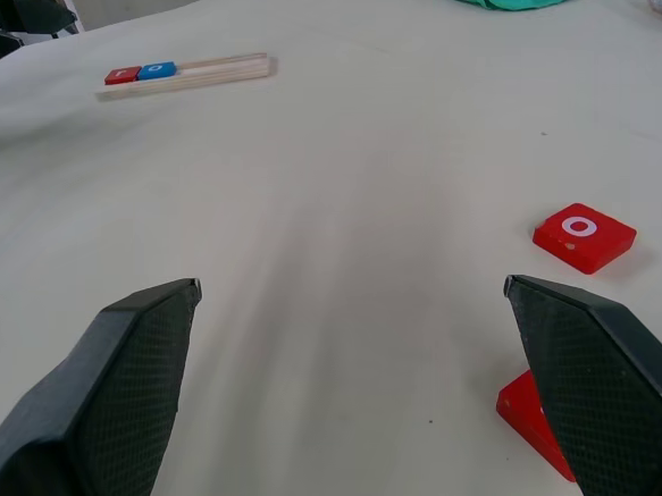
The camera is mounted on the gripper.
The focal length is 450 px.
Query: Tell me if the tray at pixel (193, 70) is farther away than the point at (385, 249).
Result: yes
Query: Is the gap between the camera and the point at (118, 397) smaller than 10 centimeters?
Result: yes
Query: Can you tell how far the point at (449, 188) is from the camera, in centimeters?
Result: 24.5 centimeters
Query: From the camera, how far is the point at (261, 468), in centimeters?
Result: 13.6 centimeters
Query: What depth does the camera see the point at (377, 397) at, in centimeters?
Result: 15.0 centimeters
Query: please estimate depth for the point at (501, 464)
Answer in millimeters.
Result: 125 millimeters
